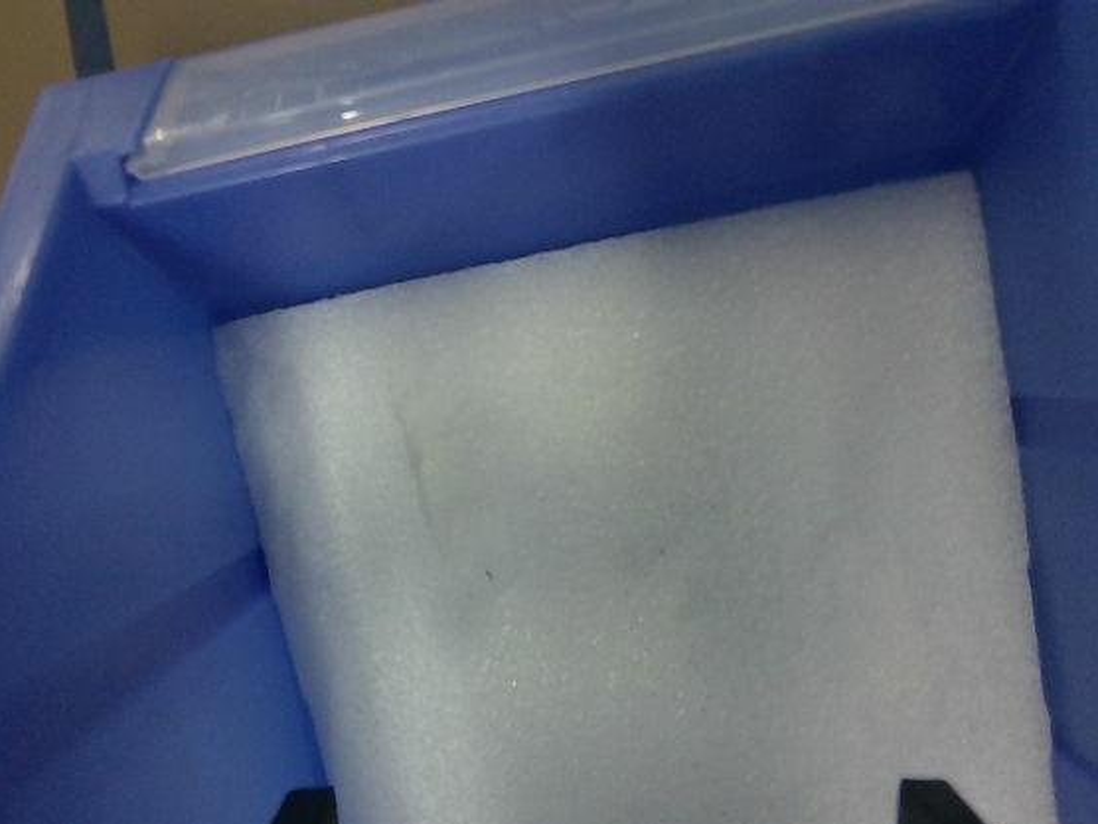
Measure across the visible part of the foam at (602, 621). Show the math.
Actual span ≈ 17.2 cm
Edge pixels: (300, 680), (1023, 540)
Apparent span = sqrt((1023 - 300)^2 + (680 - 540)^2) = 736 px
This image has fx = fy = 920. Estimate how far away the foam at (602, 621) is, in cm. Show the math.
Distance from the camera = focal length * actual span / apparent span = 920 * 17.2 / 736 = 21.5 cm
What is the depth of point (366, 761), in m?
0.22
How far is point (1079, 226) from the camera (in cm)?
16.8
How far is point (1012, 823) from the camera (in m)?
0.22
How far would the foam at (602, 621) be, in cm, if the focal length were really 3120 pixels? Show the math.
Distance from the camera = focal length * actual span / apparent span = 3120 * 17.2 / 736 = 72.9 cm
